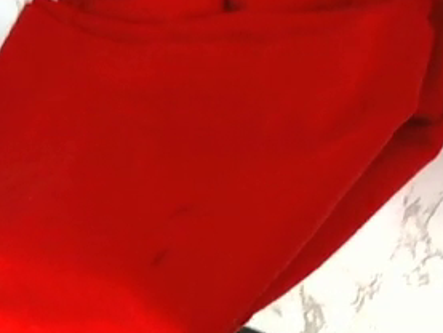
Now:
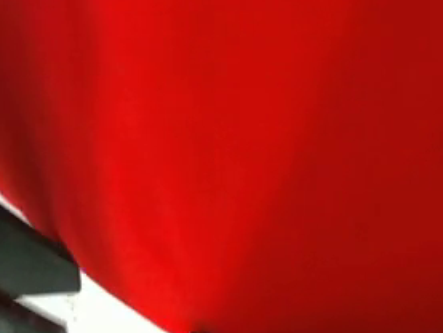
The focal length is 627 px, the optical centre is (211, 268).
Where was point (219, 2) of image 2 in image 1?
out of view
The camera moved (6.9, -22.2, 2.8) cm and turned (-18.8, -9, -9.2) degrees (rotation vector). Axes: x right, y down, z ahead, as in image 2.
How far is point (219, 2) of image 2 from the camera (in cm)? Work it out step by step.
In image 1: out of view, so can't triangulate
Depth by eye ≈ 11.9 cm
